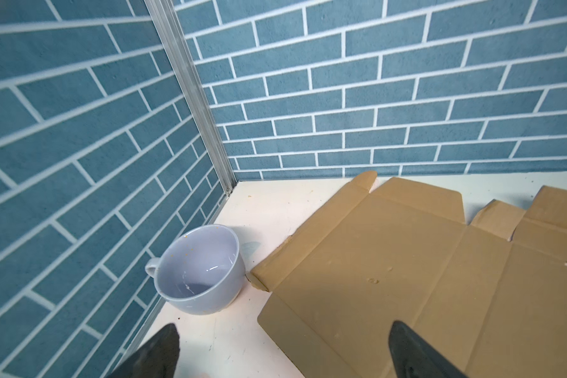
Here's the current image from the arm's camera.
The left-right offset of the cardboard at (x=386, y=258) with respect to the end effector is 6.4 in right.
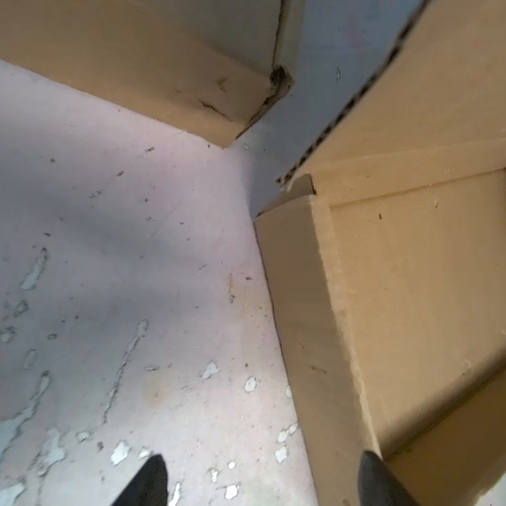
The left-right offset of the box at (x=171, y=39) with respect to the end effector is 1.1 in left.
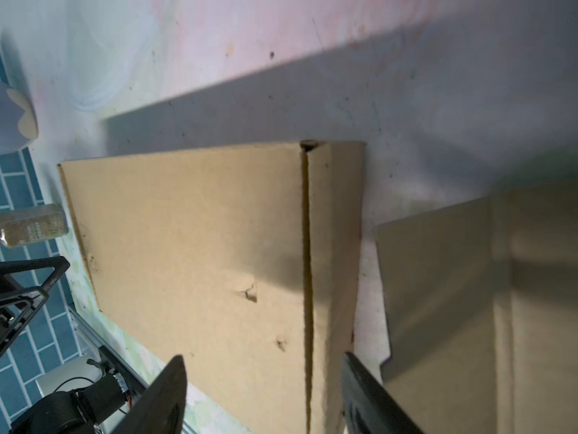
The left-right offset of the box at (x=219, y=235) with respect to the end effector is 0.8 in left.
